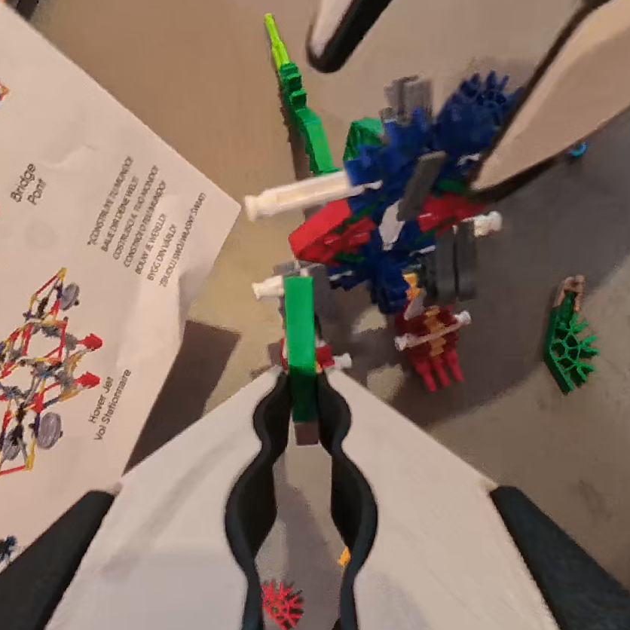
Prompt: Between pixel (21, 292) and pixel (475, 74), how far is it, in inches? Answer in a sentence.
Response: From pixel (475, 74) to pixel (21, 292) it is 9.1 in.

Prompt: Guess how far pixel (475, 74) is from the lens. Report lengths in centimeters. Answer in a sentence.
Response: The z-distance from the camera to pixel (475, 74) is 30.3 cm.

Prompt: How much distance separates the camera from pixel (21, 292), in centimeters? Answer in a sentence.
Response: From the viewpoint of this photo, pixel (21, 292) is 15.1 cm away.

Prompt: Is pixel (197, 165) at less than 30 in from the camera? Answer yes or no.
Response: yes

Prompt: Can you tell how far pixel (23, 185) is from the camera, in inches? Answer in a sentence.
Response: From where the picture was taken, pixel (23, 185) is about 6.0 in away.

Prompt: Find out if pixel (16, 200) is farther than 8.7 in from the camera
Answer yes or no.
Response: no

